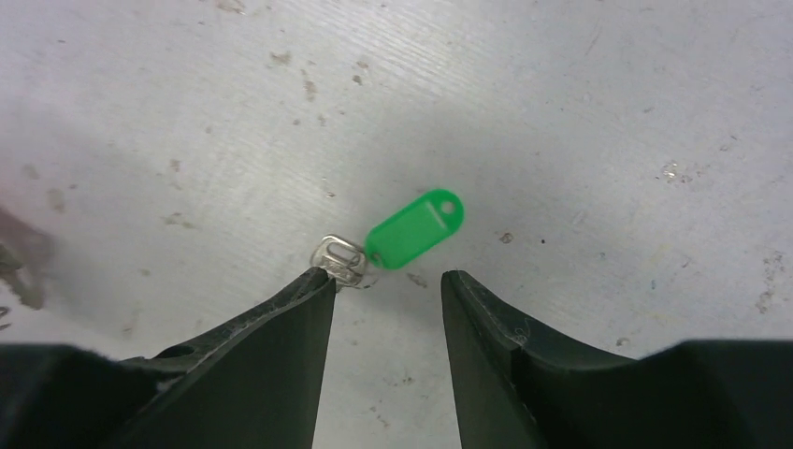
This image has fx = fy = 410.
How far forward must the end effector still travel before its fingertips come level with the green-headed key at x=427, y=220, in cm? -> 3.5
Sighting down the gripper, is the green-headed key at x=427, y=220 within 1 centimeter of that line? -> No.
